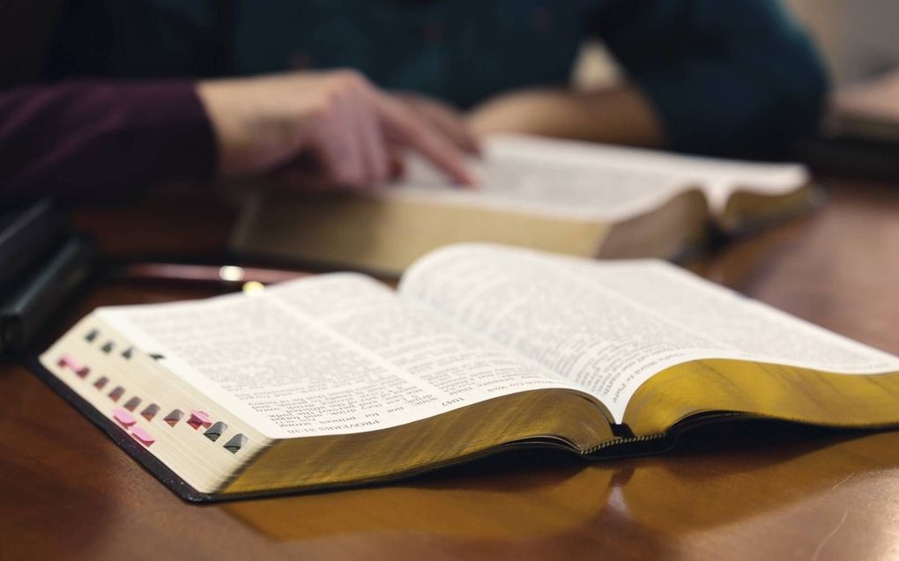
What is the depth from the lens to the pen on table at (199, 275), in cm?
74.2
